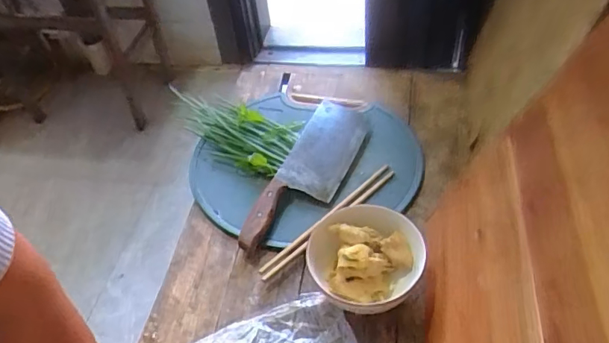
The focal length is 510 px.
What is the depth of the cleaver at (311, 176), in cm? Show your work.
Edges: (346, 106), (251, 255)
Actual span ≈ 26.3 cm
Span in the image = √((346 − 251)² + (255 − 106)²) = 177 px
Depth = focal length × actual span / span in the image = 510 × 26.3 / 177 = 75.8 cm
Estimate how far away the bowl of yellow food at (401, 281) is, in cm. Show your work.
Edges: (305, 257), (427, 257)
Actual span ≈ 14.9 cm
Span in the image = 427 − 305 = 122 px
Depth = focal length × actual span / span in the image = 510 × 14.9 / 122 = 62.3 cm
